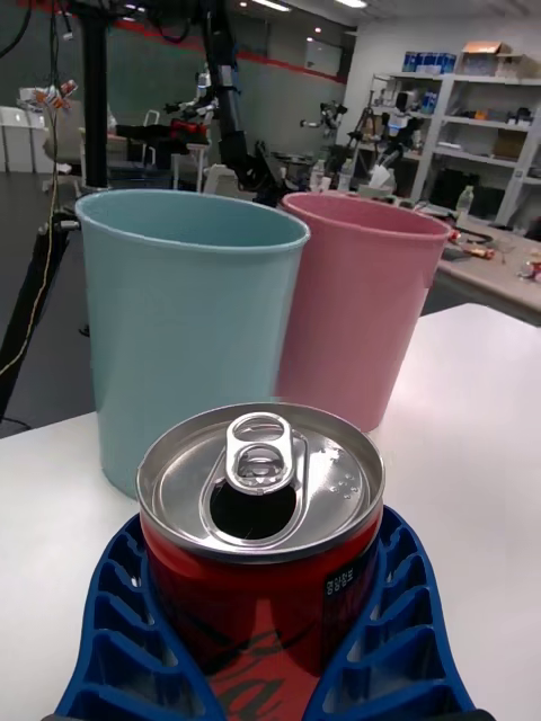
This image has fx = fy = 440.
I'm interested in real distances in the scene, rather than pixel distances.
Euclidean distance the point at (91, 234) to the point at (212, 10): 48.0 cm.
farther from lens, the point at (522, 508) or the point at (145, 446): The point at (522, 508).
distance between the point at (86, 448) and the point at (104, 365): 13.2 cm.
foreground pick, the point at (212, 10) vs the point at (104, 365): The point at (104, 365).
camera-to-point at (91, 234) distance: 26.7 cm.
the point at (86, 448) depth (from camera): 40.9 cm.
